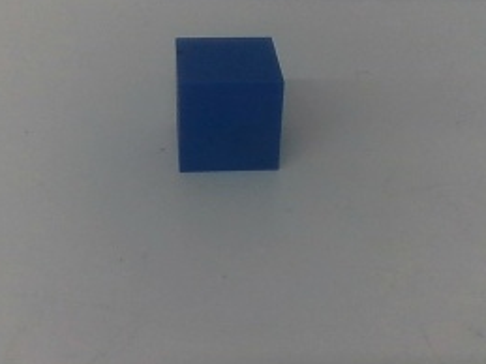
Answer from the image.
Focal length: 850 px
- What's the actual width across the blue cube seen at (229, 104) in m? Return JSON.
- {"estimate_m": 0.051}
- Tell me the distance between the camera and the blue cube seen at (229, 104). Answer in m. Return JSON.
- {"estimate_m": 0.408}
